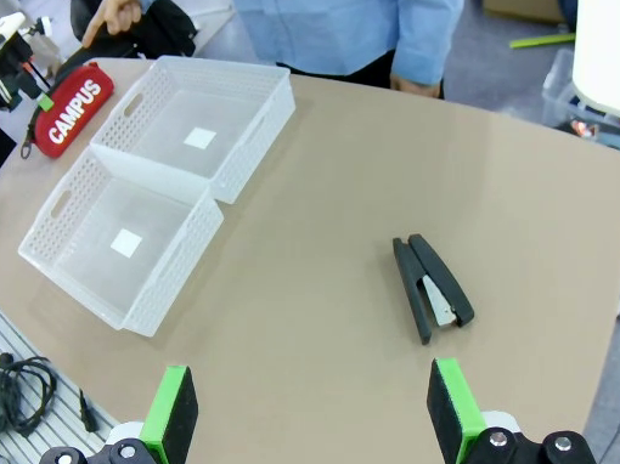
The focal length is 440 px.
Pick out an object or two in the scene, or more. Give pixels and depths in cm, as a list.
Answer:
- stapler (429, 289): 45.9 cm

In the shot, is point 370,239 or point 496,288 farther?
point 370,239

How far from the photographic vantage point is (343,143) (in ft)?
2.015

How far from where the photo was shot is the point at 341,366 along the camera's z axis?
465 millimetres

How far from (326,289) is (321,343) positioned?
65 mm

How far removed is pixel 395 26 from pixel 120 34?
193.0 cm

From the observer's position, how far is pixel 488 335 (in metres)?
0.438

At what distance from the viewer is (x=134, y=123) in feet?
2.379

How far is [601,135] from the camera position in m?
1.033

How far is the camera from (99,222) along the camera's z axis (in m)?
0.670

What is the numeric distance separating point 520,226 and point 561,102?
1.374 metres

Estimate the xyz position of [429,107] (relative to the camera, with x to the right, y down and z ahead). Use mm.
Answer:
(172, -180, 606)

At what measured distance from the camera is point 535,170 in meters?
0.515

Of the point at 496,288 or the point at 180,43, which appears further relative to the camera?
the point at 180,43

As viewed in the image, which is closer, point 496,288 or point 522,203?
point 496,288

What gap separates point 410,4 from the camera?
0.589 meters

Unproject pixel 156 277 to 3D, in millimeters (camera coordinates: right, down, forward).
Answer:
(-183, 54, 503)

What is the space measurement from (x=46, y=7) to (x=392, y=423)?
4931 millimetres
